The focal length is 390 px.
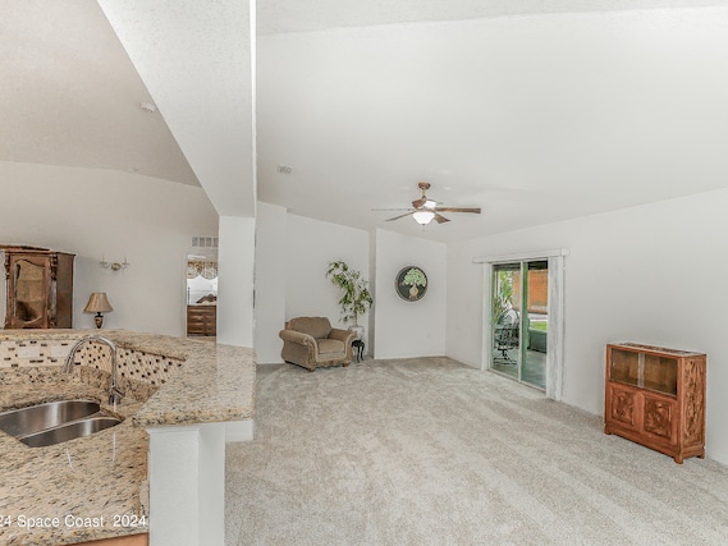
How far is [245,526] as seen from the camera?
7.56ft

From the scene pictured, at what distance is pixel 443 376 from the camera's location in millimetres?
5970

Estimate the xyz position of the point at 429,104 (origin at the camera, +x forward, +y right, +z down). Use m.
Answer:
(2.62, 0.44, -1.14)

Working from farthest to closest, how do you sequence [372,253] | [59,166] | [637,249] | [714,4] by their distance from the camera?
[372,253] → [59,166] → [637,249] → [714,4]

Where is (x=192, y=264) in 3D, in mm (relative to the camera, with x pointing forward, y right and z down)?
(6250, -2707, -141)

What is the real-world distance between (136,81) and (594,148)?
345 cm

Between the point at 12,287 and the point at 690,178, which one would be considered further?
the point at 12,287

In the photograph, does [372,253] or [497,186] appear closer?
[497,186]

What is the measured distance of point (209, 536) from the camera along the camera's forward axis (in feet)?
3.97

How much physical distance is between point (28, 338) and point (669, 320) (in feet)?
16.1

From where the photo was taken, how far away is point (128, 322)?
19.7 ft

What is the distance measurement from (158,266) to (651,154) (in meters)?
6.31

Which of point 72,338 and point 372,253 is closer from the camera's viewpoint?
point 72,338

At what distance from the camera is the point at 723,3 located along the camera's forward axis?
1.52m

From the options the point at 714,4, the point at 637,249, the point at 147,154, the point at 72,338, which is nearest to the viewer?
the point at 714,4

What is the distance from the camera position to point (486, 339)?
253 inches

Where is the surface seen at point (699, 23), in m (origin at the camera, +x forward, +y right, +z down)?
(1.62, 1.43, -1.06)

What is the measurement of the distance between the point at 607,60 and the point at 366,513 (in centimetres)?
288

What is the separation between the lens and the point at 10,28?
2.41 metres

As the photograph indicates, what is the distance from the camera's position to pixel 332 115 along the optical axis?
300 centimetres

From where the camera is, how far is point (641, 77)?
2.02 m

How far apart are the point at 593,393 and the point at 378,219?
3.94m

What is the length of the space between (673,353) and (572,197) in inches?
67.1
